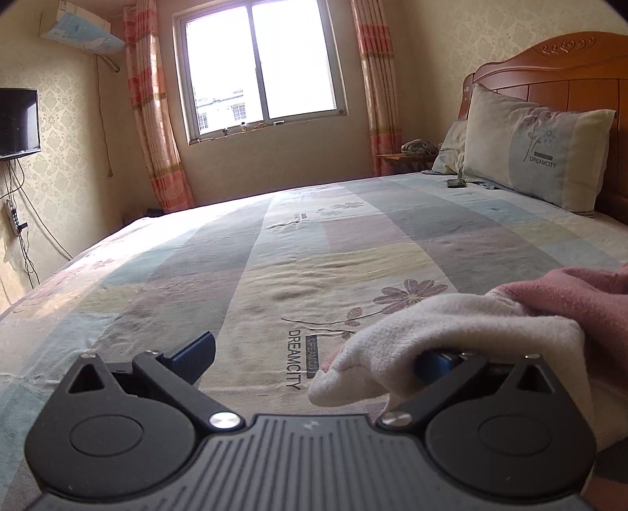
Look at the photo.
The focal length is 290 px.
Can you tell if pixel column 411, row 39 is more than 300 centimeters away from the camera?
no

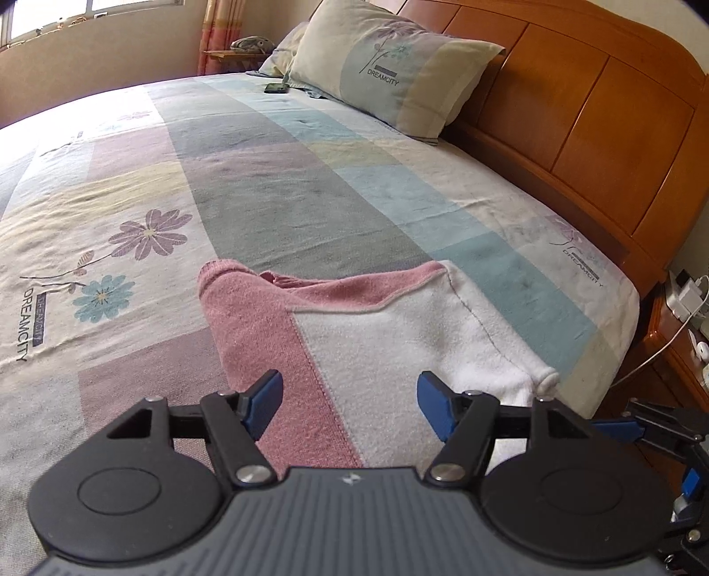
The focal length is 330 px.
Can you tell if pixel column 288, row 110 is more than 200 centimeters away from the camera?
no

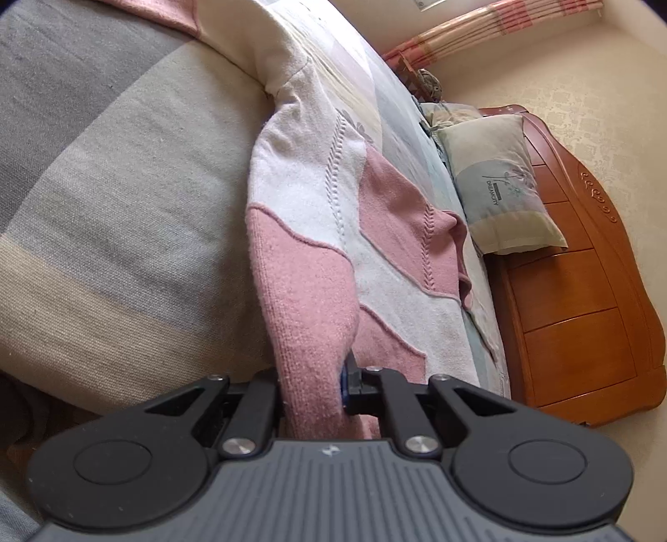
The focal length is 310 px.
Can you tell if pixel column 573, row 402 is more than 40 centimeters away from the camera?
yes

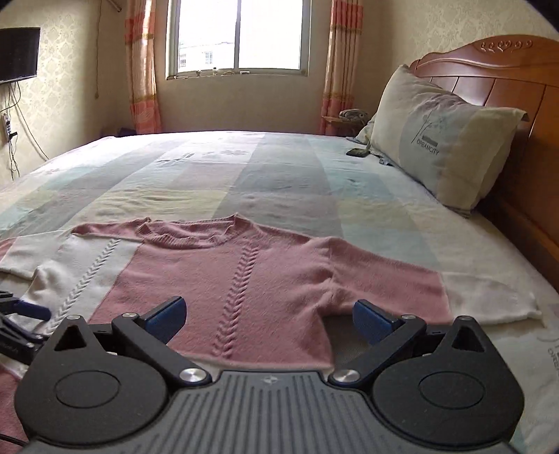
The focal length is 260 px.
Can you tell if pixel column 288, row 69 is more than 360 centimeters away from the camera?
no

